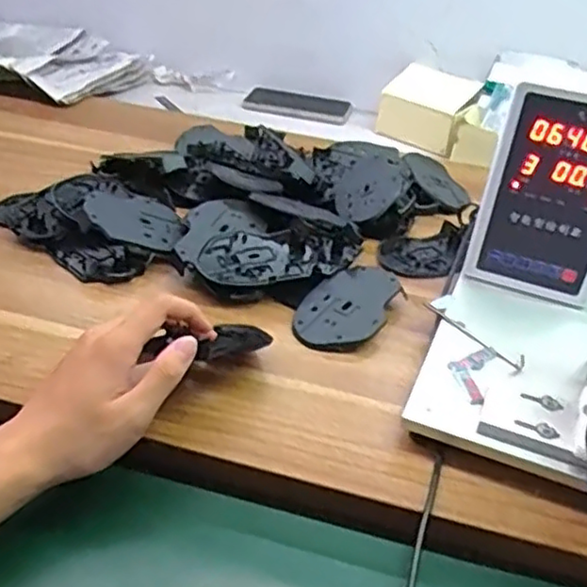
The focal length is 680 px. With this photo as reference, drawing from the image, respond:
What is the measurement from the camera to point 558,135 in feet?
1.757

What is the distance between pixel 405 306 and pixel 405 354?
0.170 feet

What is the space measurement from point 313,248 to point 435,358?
0.168m

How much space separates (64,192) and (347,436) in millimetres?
379

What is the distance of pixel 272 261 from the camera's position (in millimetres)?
607

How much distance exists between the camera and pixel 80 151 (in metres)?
0.908

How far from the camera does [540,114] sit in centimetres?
53.3

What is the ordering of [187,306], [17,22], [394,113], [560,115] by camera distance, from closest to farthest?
[187,306], [560,115], [394,113], [17,22]

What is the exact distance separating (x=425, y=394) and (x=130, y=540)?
0.222 metres

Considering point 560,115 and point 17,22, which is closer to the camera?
point 560,115

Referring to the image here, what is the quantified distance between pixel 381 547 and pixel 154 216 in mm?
385

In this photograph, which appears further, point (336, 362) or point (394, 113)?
point (394, 113)

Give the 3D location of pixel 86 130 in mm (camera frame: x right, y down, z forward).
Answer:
(-278, -218, 906)

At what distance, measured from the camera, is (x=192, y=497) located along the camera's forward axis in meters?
0.445

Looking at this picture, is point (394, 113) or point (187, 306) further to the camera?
point (394, 113)

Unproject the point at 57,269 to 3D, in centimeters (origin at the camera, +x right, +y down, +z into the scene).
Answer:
(-21.4, -2.2, 60.9)

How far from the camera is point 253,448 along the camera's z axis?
0.461 metres

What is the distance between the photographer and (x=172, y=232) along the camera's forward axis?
663 mm

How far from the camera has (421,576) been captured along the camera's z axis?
0.406 meters

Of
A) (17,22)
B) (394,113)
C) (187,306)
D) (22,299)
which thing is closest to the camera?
(187,306)

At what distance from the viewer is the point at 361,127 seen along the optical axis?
1.092m

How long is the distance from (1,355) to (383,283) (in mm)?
323

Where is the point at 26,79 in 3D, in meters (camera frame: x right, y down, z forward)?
(-0.378, -0.303, 0.958)
